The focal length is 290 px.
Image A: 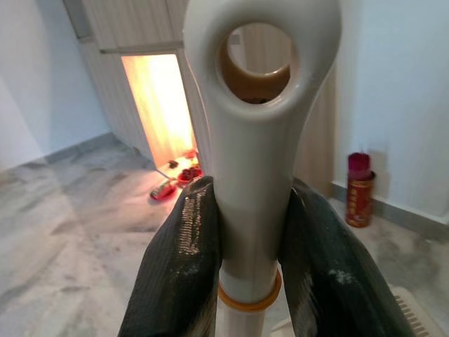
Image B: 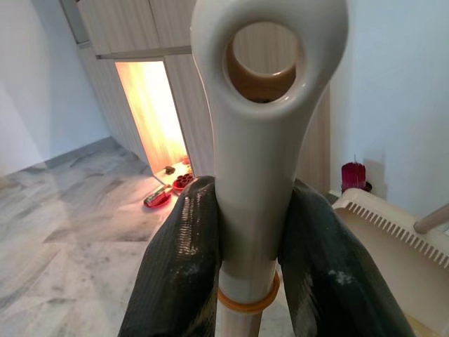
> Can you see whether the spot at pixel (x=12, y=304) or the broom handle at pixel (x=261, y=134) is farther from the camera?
The spot at pixel (x=12, y=304).
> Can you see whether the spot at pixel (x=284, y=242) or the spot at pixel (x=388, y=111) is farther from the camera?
The spot at pixel (x=388, y=111).
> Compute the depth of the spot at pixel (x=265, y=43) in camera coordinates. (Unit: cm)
79.5 centimetres.
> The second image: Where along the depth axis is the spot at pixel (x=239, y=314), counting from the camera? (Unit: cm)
10.5 centimetres.
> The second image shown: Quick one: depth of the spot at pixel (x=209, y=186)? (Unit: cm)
7.9 centimetres.
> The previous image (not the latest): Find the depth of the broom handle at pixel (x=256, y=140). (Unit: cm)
6.2 centimetres.
